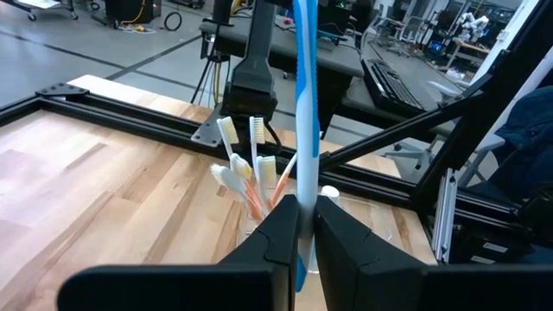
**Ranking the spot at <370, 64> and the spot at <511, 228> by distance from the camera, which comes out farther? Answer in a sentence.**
That would be the spot at <370, 64>.

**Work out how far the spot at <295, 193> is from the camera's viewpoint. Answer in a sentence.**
I'd estimate 481 millimetres.

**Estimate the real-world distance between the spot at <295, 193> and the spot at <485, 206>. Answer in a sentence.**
They're about 393 millimetres apart.

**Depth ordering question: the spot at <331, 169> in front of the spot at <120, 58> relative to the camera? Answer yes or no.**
yes

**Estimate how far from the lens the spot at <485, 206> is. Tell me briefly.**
Roughly 553 millimetres from the viewpoint.

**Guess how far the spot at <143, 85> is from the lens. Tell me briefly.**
Approximately 2508 millimetres.

